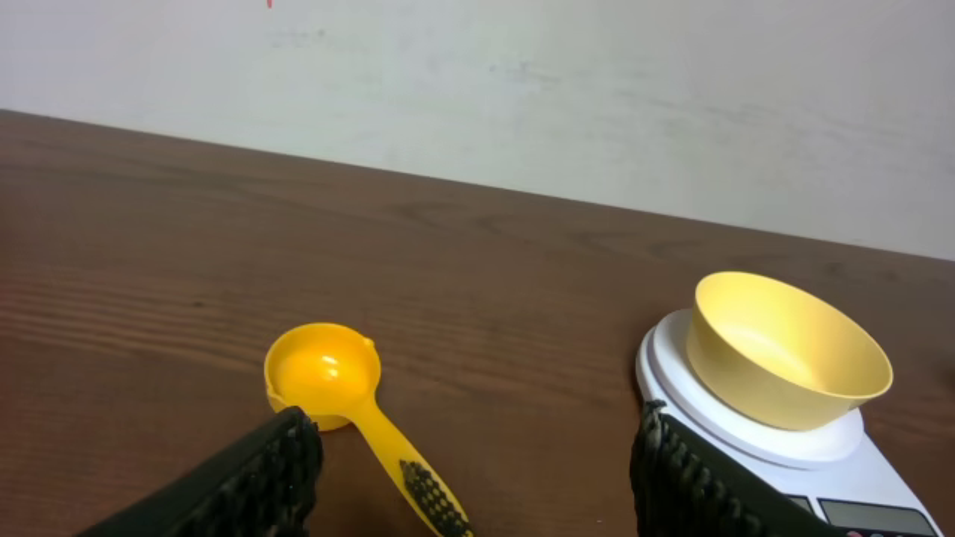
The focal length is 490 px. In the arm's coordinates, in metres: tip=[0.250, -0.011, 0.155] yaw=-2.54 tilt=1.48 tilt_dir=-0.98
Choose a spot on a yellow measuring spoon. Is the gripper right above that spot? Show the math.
Yellow measuring spoon: pixel (346, 396)
Where the gripper would land: below the picture
Gap right in the picture ≈ -0.055 m
Gap up in the picture ≈ 0.139 m
Picture right, in the arm's axes = (cos(yaw), sin(yaw)) = (cos(-2.54), sin(-2.54)) = (-0.824, -0.566)
Picture up, in the arm's axes = (-sin(yaw), cos(yaw)) = (0.566, -0.824)
Move = gap right * picture right + gap up * picture up = -0.055 * (-0.824, -0.566) + 0.139 * (0.566, -0.824) = (0.124, -0.083) m
New position = tip + move = (0.250, -0.011) + (0.124, -0.083) = (0.374, -0.094) m
Length of the move = sqrt(0.124^2 + (-0.083)^2) = 0.149 m
Lined up (within 0.02 m)? 0.149 >= 0.02, so no
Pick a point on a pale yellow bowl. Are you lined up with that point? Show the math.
Pale yellow bowl: pixel (790, 351)
Where the gripper would land: below the picture
Gap right in the picture ≈ 0.248 m
Gap up in the picture ≈ 0.206 m
Picture right, in the arm's axes = (cos(yaw), sin(yaw)) = (cos(-2.54), sin(-2.54)) = (-0.824, -0.566)
Picture up, in the arm's axes = (-sin(yaw), cos(yaw)) = (0.566, -0.824)
Move = gap right * picture right + gap up * picture up = 0.248 * (-0.824, -0.566) + 0.206 * (0.566, -0.824) = (-0.088, -0.310) m
New position = tip + move = (0.250, -0.011) + (-0.088, -0.310) = (0.162, -0.321) m
Length of the move = sqrt((-0.088)^2 + (-0.310)^2) = 0.322 m
Lined up (within 0.02 m)? 0.322 >= 0.02, so no
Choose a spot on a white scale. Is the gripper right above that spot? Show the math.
White scale: pixel (864, 481)
Where the gripper would land: below the picture
Gap right in the picture ≈ 0.261 m
Gap up in the picture ≈ 0.118 m
Picture right, in the arm's axes = (cos(yaw), sin(yaw)) = (cos(-2.54), sin(-2.54)) = (-0.824, -0.566)
Picture up, in the arm's axes = (-sin(yaw), cos(yaw)) = (0.566, -0.824)
Move = gap right * picture right + gap up * picture up = 0.261 * (-0.824, -0.566) + 0.118 * (0.566, -0.824) = (-0.148, -0.245) m
New position = tip + move = (0.250, -0.011) + (-0.148, -0.245) = (0.102, -0.256) m
Length of the move = sqrt((-0.148)^2 + (-0.245)^2) = 0.286 m
Lined up (within 0.02 m)? 0.286 >= 0.02, so no
